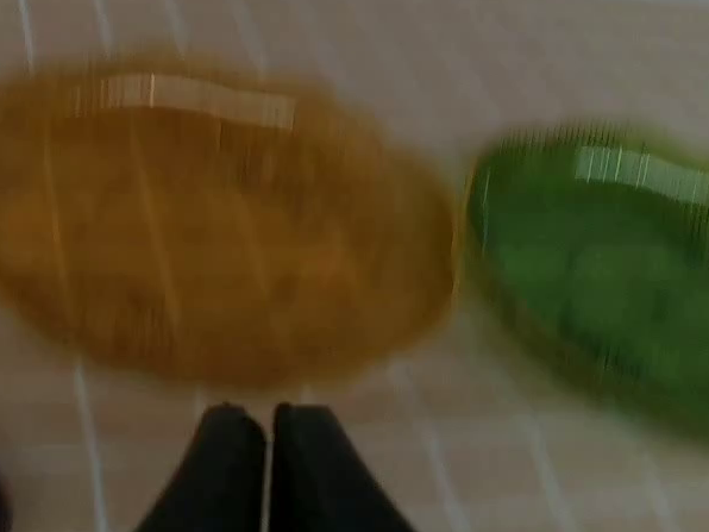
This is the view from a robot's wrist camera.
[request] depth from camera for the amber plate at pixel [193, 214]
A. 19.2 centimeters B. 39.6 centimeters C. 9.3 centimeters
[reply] B. 39.6 centimeters
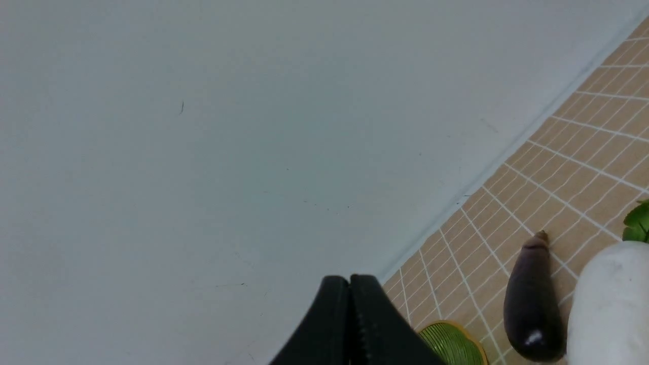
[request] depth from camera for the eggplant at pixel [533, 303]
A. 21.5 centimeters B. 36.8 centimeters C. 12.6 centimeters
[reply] B. 36.8 centimeters
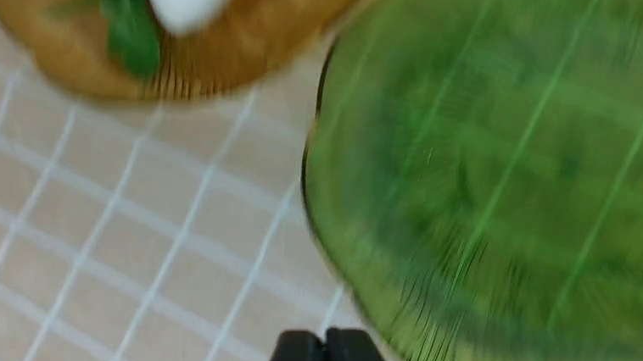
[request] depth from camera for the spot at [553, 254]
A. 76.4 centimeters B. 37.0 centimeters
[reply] B. 37.0 centimeters
